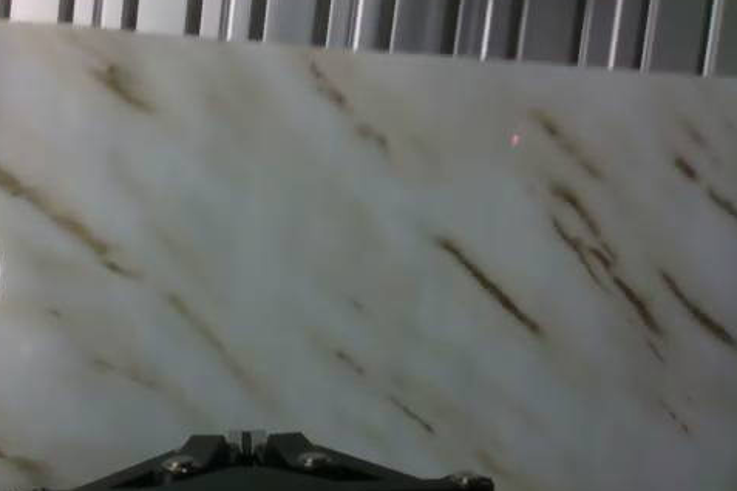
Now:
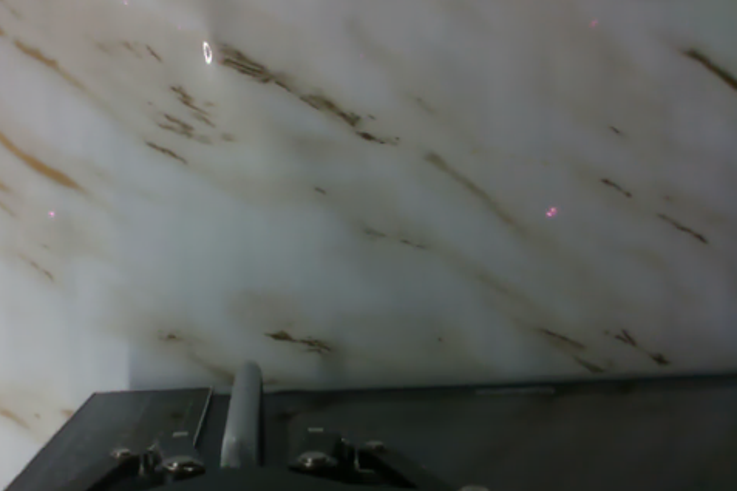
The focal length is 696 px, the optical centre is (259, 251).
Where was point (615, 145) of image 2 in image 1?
[354, 319]
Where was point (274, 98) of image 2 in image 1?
[22, 212]
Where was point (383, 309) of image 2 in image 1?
[101, 442]
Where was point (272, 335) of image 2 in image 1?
out of view
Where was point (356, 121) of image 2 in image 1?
[103, 249]
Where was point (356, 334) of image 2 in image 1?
[70, 462]
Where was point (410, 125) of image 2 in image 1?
[155, 263]
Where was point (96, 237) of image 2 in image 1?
out of view
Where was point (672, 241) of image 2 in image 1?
[397, 423]
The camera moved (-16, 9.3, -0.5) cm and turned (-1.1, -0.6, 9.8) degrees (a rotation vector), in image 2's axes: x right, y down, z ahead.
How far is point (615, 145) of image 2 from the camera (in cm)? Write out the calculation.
Match in image 1: (354, 319)
Lens distortion: small
Corrected for the turn = (354, 319) rotated by (1.1, 0.6, -9.8) degrees = (370, 288)
Parallax in x = 370 - 615 = -245 px
Pixels from centre = 370 - 259 = 111 px
Depth = (focal length * move right - pixels from centre * move ahead) / parallax = (696 * (-16) - 111 * (-0.5)) / (-245) = (-11136 - (-55.5)) / (-245) = -11080.5 / (-245) = 45.2 cm
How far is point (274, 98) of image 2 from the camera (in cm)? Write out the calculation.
Match in image 1: (22, 212)
Lens distortion: small
Corrected for the turn = (22, 212) rotated by (1.1, 0.6, -9.8) degrees = (26, 239)
Parallax in x = 26 - 274 = -248 px
Pixels from centre = 26 - 259 = -233 px
Depth = (focal length * move right - pixels from centre * move ahead) / parallax = (696 * (-16) - (-233) * (-0.5)) / (-248) = (-11136 - 116.5) / (-248) = -11252.5 / (-248) = 45.4 cm
